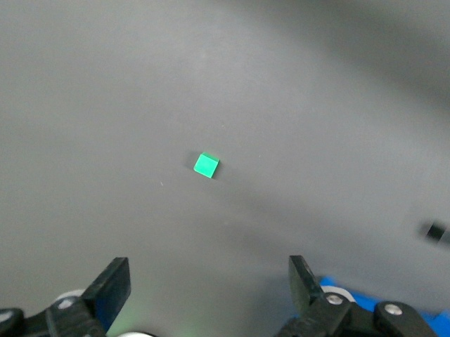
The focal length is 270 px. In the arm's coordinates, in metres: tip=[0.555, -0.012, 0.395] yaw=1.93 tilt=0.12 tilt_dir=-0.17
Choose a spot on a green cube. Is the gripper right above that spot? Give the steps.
Green cube: at (207, 164)
Going straight down, the gripper lands at: (234, 164)
Gap right in the image ≈ -0.053 m
Gap up in the image ≈ 0.003 m
Image right, in the arm's axes = (cos(yaw), sin(yaw)) = (cos(1.93), sin(1.93)) = (-0.352, 0.936)
Image up, in the arm's axes = (-sin(yaw), cos(yaw)) = (-0.936, -0.352)
Move = gap right * image right + gap up * image up = -0.053 * (-0.352, 0.936) + 0.003 * (-0.936, -0.352) = (0.016, -0.051) m
Goal = tip + move = (0.555, -0.012) + (0.016, -0.051) = (0.571, -0.063) m
Length of the move = sqrt(0.016^2 + (-0.051)^2) = 0.053 m
Lined up (within 0.02 m)? 0.053 >= 0.02, so no
